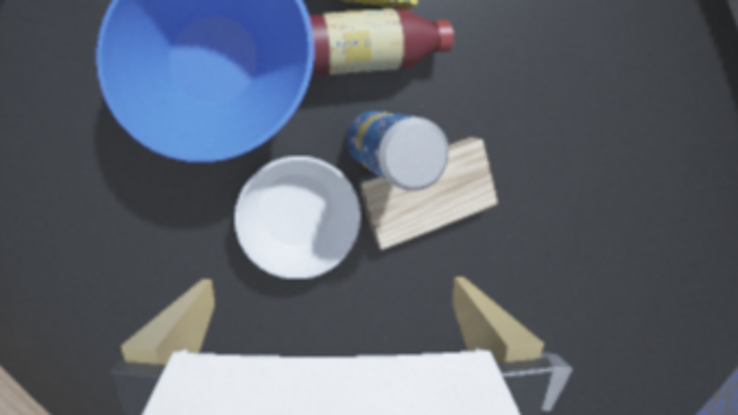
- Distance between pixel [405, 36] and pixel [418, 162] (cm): 12.8 cm
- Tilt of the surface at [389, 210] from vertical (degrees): 90 deg
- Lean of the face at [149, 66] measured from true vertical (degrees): 30 deg
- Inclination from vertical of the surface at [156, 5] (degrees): 26 deg
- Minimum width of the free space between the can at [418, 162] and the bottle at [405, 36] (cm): 3.9 cm
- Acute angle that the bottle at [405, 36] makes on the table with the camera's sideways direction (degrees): 5 deg
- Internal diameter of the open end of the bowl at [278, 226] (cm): 10.9 cm
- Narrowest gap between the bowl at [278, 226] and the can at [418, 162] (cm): 2.0 cm
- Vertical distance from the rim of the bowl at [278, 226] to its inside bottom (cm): 3.4 cm
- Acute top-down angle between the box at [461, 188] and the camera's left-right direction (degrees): 17 deg
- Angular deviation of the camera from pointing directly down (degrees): 19 deg
